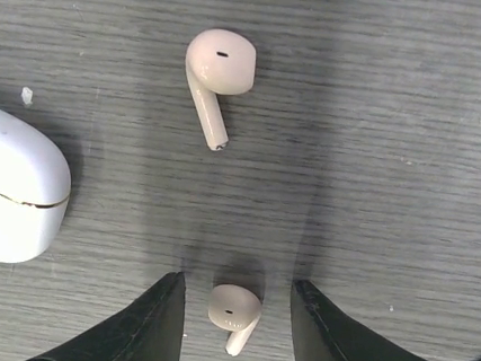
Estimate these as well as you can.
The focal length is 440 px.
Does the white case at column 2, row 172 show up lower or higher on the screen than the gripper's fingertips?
The white case at column 2, row 172 is higher in the image.

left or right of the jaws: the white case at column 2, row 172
Left, I think.

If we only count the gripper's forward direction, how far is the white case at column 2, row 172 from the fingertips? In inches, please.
Roughly 0.2 in ahead of the tips.

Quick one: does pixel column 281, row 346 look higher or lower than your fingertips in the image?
In the image, pixel column 281, row 346 appears lower than the fingertips.

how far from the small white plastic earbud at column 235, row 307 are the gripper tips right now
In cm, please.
I'd put it at 0.5 cm.

